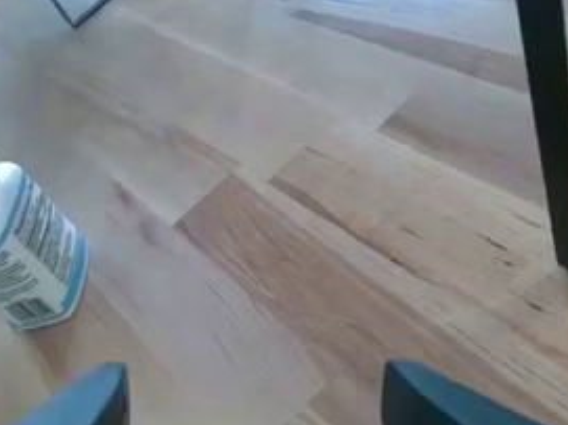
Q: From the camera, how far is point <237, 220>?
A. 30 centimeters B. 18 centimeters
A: A.
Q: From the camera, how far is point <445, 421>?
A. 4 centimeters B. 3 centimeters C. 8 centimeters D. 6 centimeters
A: C.
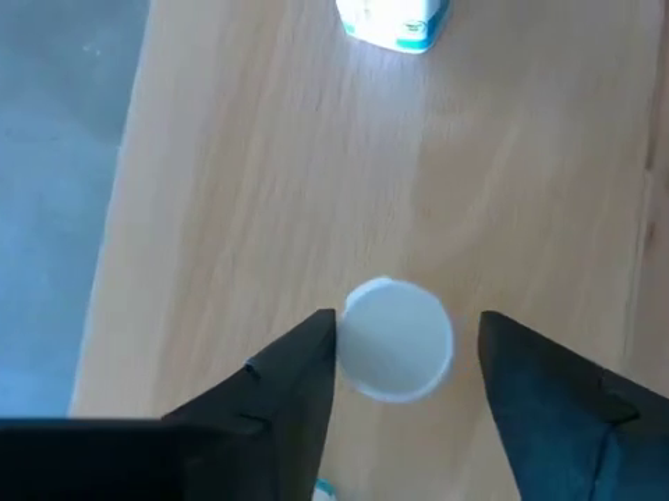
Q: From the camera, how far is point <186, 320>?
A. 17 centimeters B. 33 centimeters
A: A.
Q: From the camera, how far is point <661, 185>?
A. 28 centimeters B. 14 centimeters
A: A.
